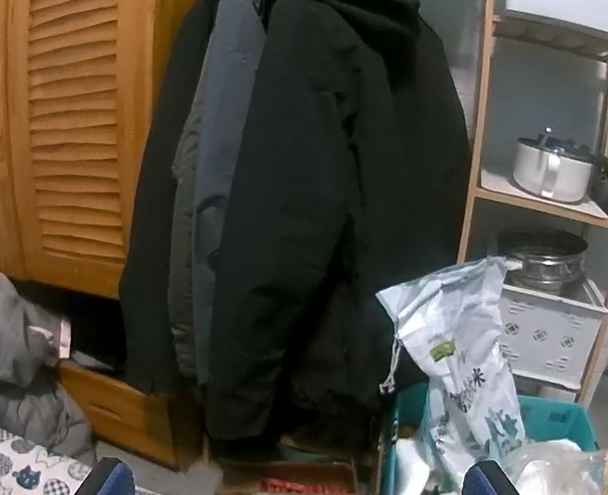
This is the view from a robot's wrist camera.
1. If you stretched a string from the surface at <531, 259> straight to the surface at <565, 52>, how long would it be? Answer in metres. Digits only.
0.491
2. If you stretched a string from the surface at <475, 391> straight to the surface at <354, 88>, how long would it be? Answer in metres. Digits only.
0.471
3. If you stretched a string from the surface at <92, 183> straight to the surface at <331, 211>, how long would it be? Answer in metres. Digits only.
0.463
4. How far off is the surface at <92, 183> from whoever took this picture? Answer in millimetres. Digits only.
815
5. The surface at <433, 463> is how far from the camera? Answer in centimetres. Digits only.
63.3
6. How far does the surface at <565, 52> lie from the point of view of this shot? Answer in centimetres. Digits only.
88.8
